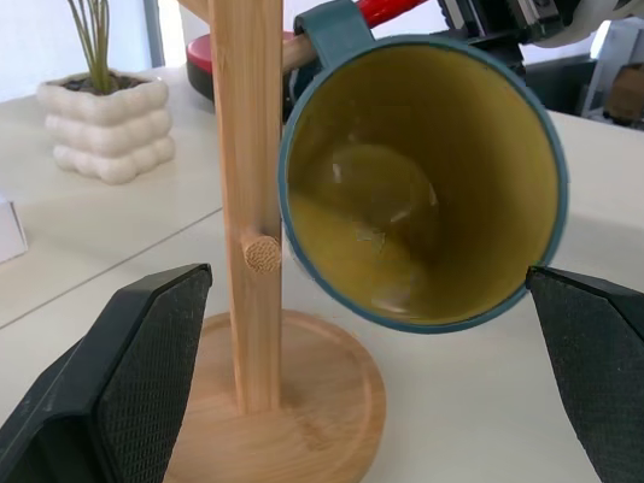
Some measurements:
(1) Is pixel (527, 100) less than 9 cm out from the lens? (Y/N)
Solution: N.
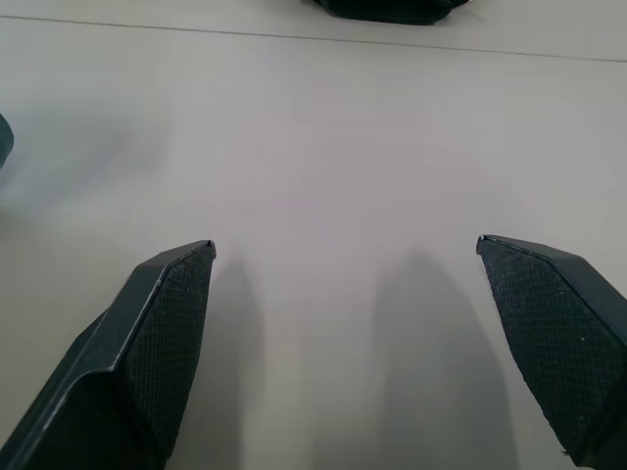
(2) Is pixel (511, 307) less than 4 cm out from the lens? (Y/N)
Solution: N.
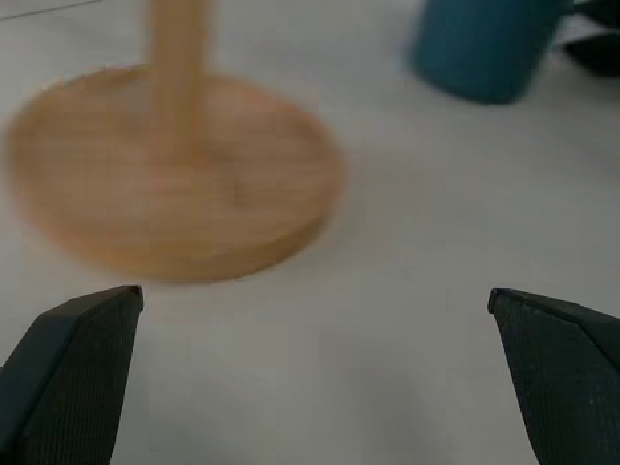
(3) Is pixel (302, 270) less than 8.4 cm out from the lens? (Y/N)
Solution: N.
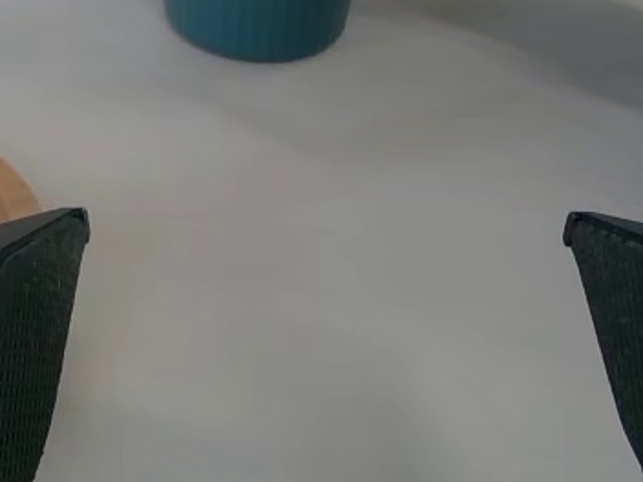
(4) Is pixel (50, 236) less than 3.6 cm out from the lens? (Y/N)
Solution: N.
